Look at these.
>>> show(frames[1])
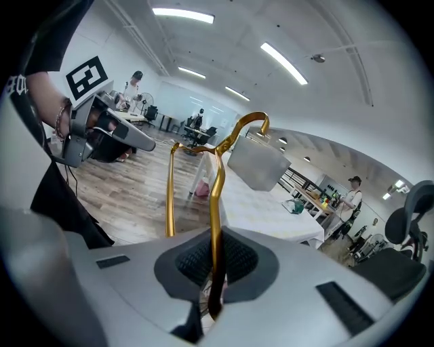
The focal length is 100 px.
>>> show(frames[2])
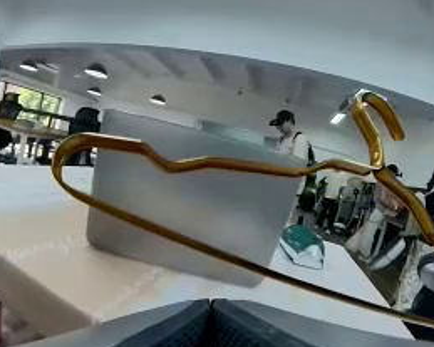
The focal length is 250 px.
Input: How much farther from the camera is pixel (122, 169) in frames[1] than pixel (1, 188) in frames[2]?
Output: 0.8m
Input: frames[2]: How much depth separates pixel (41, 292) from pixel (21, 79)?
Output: approx. 4.9m
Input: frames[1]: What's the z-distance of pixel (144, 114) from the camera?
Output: approx. 4.3m
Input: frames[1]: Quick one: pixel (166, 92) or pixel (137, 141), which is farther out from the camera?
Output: pixel (166, 92)
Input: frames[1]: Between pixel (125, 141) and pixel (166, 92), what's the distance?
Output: approx. 7.0m
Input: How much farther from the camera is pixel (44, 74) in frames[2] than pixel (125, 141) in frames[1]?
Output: 5.1m
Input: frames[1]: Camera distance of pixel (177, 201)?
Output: approx. 1.4m
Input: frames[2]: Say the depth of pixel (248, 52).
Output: approx. 3.1m
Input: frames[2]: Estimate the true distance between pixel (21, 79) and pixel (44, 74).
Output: approx. 0.7m
